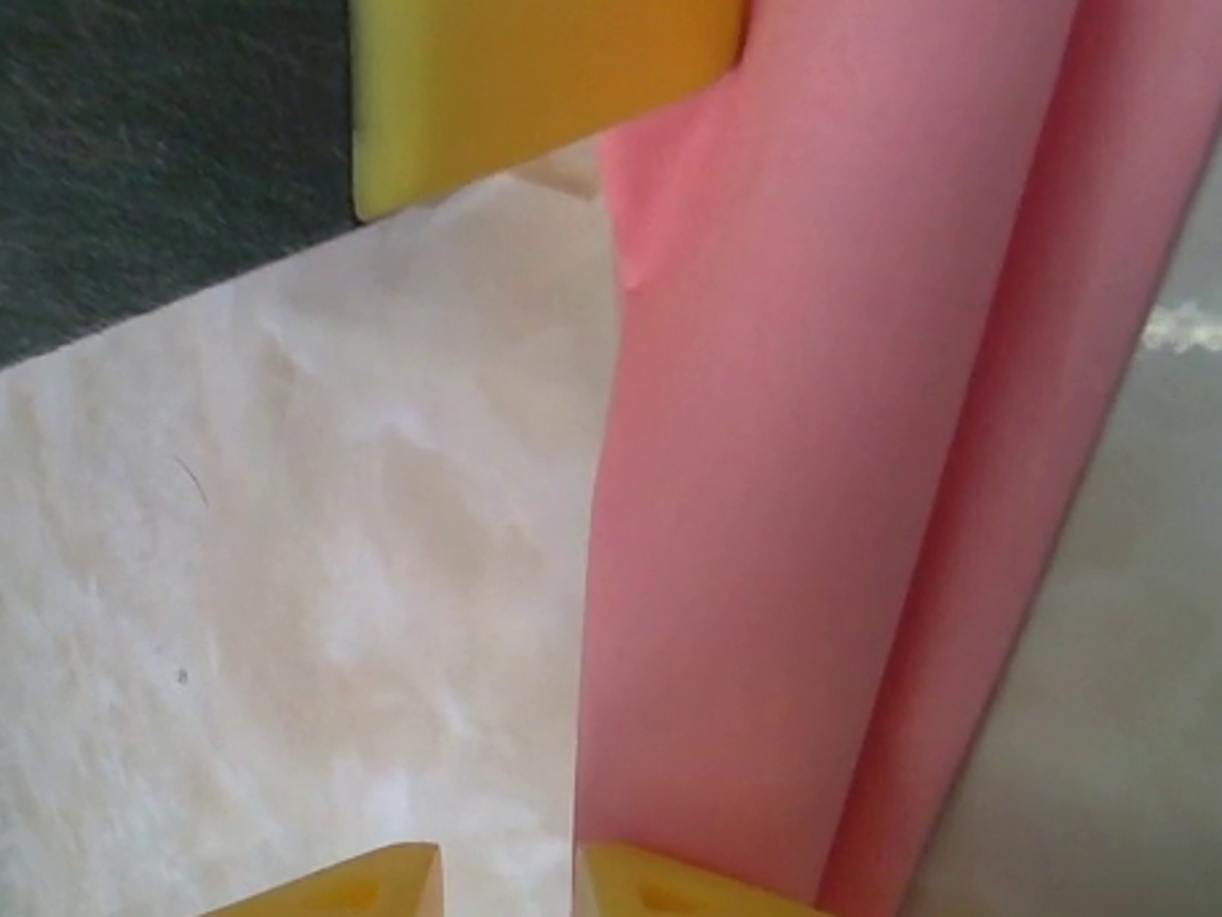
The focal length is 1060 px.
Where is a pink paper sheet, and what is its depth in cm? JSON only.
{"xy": [816, 215], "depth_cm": 7.5}
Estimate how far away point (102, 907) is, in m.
0.249
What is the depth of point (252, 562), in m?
0.171
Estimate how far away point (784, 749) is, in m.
0.087
